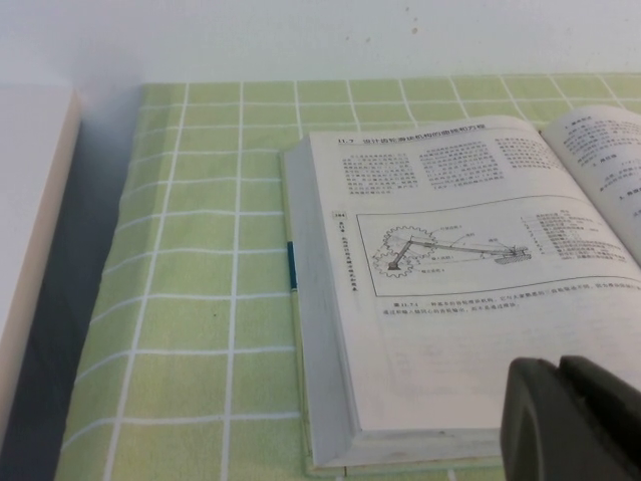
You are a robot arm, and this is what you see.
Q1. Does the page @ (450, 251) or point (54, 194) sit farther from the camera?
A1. point (54, 194)

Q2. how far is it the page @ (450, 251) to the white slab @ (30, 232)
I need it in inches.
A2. 10.6

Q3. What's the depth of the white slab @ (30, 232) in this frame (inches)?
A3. 15.7

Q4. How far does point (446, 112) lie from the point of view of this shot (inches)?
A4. 21.4

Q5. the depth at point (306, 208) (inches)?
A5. 15.9

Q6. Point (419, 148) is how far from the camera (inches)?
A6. 17.9

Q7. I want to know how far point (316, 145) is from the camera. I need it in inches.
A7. 17.9

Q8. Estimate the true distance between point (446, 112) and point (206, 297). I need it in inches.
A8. 12.0

